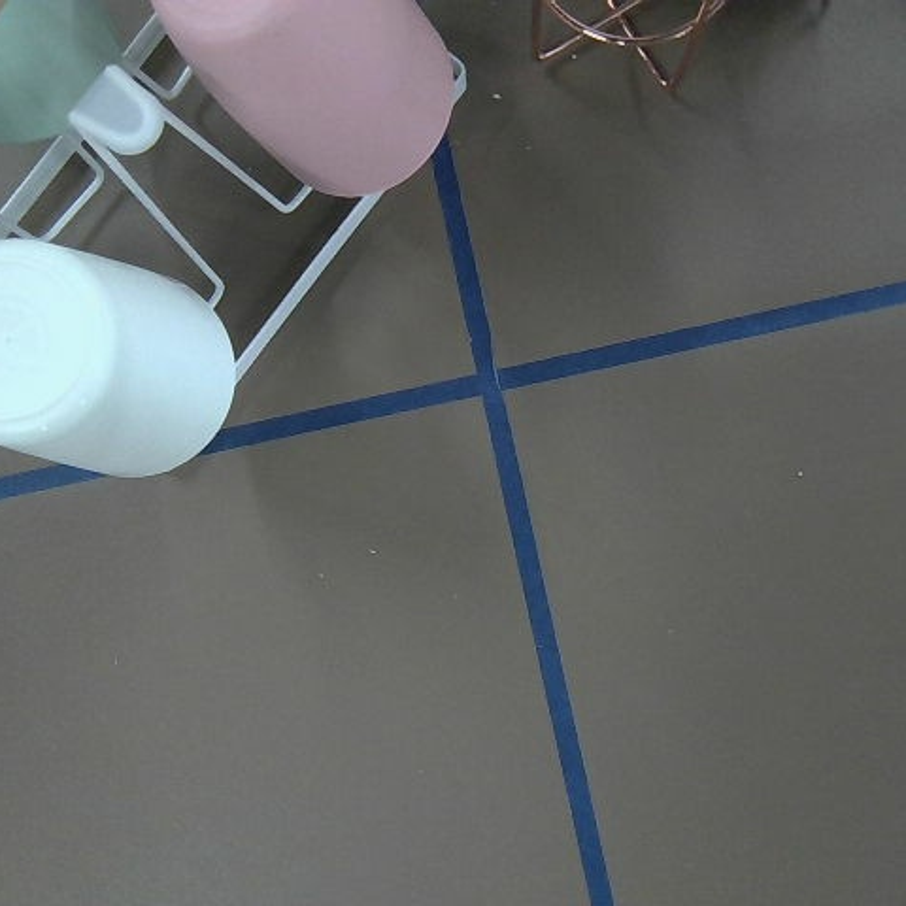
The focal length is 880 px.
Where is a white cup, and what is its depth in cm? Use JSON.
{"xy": [67, 357], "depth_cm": 23.7}
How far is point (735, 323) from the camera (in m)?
0.39
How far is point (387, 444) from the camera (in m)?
0.40
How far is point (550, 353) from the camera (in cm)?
39.4
